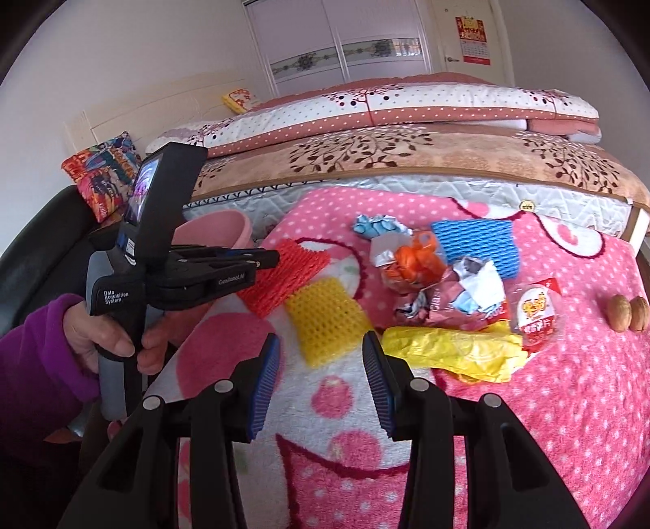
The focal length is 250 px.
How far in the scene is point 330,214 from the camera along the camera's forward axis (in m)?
0.329

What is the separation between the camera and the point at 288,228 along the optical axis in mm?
314

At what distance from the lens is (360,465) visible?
122 millimetres

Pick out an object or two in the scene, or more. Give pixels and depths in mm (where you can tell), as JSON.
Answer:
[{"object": "orange bag", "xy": [414, 260], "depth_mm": 181}, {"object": "yellow plastic bag", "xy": [459, 350], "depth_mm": 129}, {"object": "blue foam net", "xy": [475, 244]}, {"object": "black chair", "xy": [48, 228]}, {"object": "packaged snack", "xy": [536, 317], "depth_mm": 140}, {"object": "yellow foam net", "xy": [325, 321]}]

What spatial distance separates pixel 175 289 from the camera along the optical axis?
0.431ft

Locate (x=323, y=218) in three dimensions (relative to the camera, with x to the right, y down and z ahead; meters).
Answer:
(0.001, -0.077, 0.327)

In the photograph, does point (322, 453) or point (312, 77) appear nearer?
point (322, 453)

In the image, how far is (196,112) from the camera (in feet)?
4.136

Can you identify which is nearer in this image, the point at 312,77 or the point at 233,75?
the point at 233,75

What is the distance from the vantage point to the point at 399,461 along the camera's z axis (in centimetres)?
11.8

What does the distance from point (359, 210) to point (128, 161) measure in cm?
113.3

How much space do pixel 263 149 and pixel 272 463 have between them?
2.750ft

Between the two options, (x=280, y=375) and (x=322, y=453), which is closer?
(x=322, y=453)

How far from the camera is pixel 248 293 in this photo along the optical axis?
0.809ft

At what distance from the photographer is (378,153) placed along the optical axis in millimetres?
496

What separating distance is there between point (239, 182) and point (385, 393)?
654 millimetres

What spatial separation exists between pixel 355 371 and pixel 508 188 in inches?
21.14

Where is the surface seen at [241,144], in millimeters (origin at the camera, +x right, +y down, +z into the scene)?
(-287, -464, 760)
